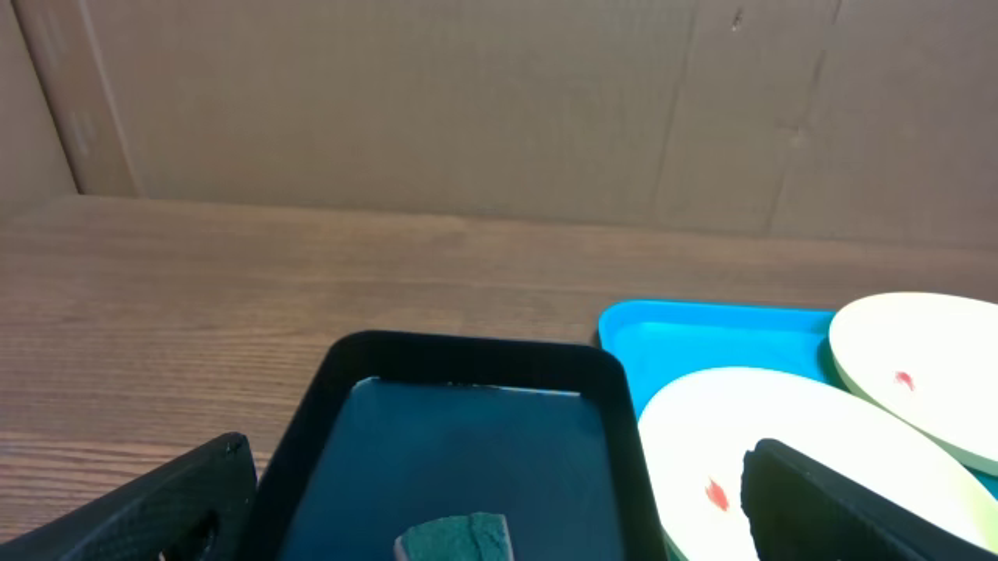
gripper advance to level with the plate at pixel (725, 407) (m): 0.187
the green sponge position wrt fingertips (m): 0.019 to the left; 0.128 down; 0.080 forward
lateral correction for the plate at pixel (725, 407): right
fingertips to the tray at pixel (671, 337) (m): 0.349
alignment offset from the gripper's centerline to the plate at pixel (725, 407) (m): 0.146 to the right; 0.145 down
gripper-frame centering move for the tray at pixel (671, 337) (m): 0.140 to the right; 0.151 down
